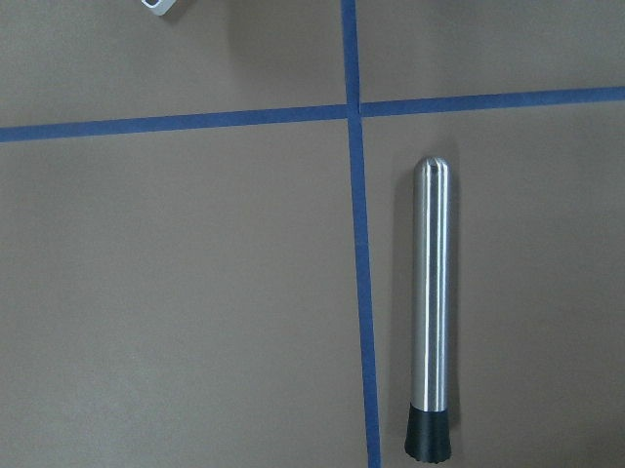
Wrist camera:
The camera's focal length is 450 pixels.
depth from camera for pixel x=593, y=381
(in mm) About 335 millimetres.
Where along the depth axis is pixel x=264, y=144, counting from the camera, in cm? About 31.9 centimetres from the camera.
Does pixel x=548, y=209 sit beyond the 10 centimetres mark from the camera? Yes.
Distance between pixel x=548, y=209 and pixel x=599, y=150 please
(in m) I'd say 0.053 metres.
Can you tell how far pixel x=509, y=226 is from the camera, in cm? That's 32.4 centimetres.
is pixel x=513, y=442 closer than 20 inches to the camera Yes.
